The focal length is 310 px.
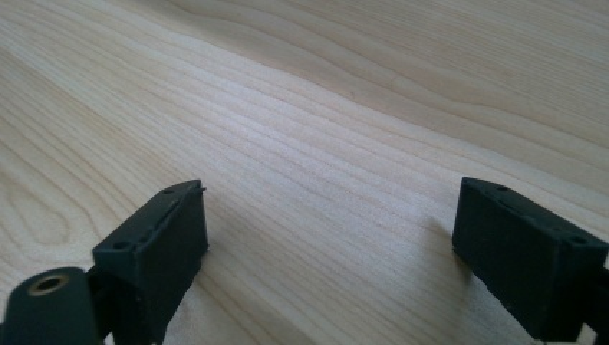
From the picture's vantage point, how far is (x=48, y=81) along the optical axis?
0.14 meters

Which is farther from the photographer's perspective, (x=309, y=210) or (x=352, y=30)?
(x=352, y=30)

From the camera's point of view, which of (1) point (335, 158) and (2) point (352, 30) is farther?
(2) point (352, 30)

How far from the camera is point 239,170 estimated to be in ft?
0.39

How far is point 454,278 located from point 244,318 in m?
0.07

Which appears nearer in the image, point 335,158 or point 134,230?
point 134,230

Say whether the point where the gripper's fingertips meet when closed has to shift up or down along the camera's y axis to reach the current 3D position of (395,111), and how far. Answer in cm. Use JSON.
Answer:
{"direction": "up", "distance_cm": 3.2}

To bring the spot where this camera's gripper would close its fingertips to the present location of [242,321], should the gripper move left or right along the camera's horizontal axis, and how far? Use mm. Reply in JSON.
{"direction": "left", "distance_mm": 28}

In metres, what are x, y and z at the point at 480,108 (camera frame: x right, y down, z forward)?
(0.075, -0.027, 0.133)

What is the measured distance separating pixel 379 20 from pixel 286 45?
5.1 cm

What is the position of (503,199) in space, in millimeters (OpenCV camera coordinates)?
(47, 6, 73)

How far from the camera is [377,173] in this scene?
4.67 inches

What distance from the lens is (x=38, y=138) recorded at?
4.93 inches

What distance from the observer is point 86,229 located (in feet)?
0.36

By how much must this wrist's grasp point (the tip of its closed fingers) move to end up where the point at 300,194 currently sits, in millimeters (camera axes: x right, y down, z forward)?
(-10, 2, 2)

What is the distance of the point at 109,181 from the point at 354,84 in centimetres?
10.7

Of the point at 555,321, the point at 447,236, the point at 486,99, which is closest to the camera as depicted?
the point at 555,321

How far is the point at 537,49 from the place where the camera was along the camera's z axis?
149mm

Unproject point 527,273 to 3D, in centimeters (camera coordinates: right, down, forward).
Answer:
(4.7, 2.1, 6.5)

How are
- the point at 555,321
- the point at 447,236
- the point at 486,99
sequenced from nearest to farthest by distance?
the point at 555,321 → the point at 447,236 → the point at 486,99

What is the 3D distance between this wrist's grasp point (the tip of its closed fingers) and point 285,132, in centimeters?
3.1

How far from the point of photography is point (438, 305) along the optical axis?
0.10m

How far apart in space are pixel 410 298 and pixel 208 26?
0.15 meters

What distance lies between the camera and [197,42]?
5.93 inches

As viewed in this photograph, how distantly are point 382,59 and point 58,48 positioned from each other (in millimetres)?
155

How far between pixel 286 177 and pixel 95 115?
86mm

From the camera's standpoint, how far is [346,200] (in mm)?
114
